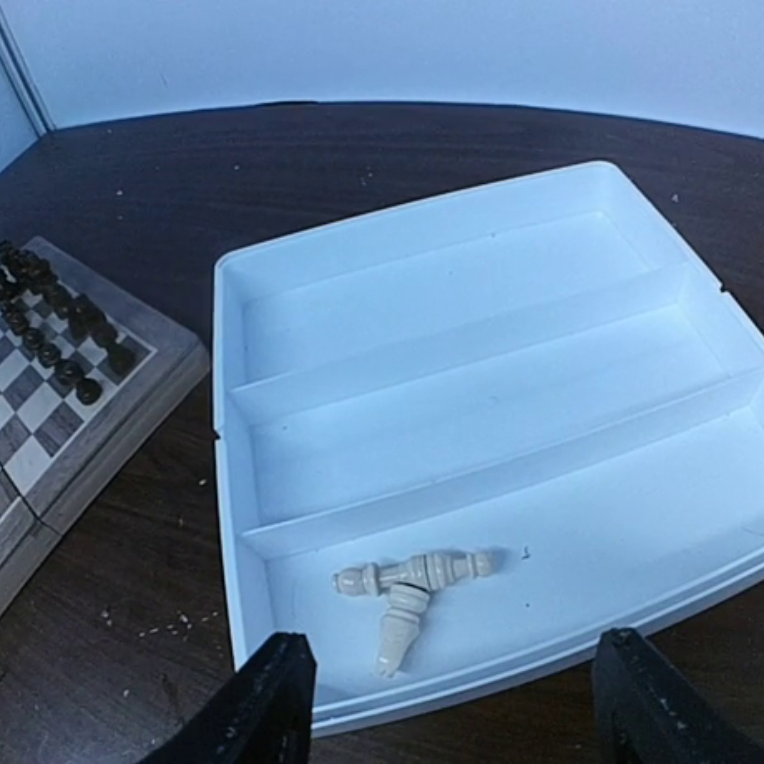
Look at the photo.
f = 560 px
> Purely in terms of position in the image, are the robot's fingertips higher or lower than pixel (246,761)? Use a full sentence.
The robot's fingertips are higher in the image.
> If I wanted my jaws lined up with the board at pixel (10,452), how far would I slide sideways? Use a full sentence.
With respect to the gripper tips, the lateral displacement of the board at pixel (10,452) is 26.6 cm left.
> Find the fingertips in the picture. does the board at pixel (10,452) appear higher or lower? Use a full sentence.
In the picture, the board at pixel (10,452) appears higher than the fingertips.
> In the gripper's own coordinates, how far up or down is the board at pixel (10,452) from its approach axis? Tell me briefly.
It's 7.2 cm down in the gripper's frame.
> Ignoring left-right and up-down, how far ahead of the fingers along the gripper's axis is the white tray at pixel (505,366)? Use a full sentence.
Along where the gripper points, the separation between its tips and the white tray at pixel (505,366) is 21.3 cm.
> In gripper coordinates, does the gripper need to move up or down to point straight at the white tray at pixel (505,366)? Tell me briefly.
You'd move down.
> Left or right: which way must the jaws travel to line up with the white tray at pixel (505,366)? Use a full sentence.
To bring the tool in line with the white tray at pixel (505,366), nudge it right.
